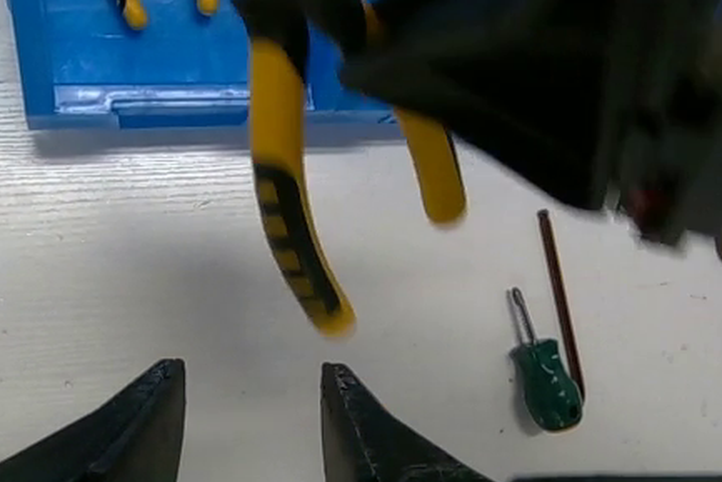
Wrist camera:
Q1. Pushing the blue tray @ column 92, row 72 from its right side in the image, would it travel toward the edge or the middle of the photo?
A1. The edge.

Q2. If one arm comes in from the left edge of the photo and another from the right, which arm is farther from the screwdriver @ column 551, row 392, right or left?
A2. Left.

